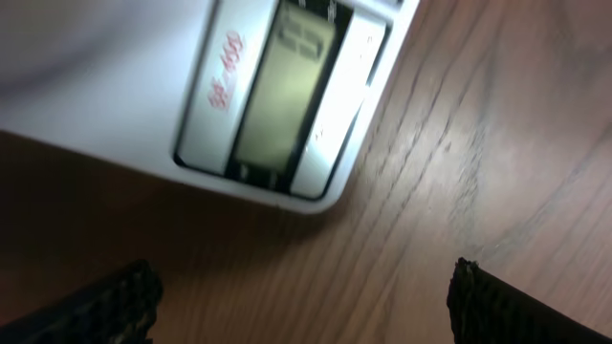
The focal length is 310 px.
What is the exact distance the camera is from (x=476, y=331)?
8.6 cm

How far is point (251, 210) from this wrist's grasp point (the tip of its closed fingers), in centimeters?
4.7

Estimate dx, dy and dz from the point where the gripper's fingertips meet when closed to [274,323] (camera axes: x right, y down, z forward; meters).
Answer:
(-0.015, 0.039, 0.054)

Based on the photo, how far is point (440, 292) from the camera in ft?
0.512

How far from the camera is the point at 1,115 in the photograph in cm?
9.0

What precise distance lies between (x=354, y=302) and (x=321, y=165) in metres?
0.078

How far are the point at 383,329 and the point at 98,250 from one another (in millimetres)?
138

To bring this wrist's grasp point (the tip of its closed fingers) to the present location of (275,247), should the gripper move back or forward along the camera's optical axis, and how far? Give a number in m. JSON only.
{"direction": "forward", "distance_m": 0.043}

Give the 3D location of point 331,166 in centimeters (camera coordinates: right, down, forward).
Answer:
(0.8, -0.2, 11.5)

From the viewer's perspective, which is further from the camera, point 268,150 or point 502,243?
point 502,243

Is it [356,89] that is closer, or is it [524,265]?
[356,89]

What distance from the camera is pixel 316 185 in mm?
116

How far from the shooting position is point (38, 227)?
0.124m

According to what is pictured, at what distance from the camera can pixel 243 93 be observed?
0.100m

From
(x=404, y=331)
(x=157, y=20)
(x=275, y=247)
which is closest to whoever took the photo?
(x=157, y=20)

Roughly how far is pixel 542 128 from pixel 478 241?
0.195 ft

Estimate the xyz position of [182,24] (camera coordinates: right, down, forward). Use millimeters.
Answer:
(-37, -44, 91)

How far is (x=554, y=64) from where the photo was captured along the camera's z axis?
0.433 feet

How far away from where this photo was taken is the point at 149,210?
127mm

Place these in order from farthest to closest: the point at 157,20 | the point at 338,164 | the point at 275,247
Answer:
1. the point at 275,247
2. the point at 338,164
3. the point at 157,20

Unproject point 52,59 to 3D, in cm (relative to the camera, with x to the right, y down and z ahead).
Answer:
(-7.2, -3.2, 8.7)

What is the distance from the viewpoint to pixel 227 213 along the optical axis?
0.432ft

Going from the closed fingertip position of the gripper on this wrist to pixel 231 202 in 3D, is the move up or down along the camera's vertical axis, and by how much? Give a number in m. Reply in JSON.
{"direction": "up", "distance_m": 0.021}

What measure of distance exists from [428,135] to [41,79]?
13.7cm

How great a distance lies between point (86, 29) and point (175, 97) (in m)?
0.028

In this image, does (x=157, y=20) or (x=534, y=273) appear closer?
(x=157, y=20)

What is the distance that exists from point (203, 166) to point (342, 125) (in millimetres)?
50
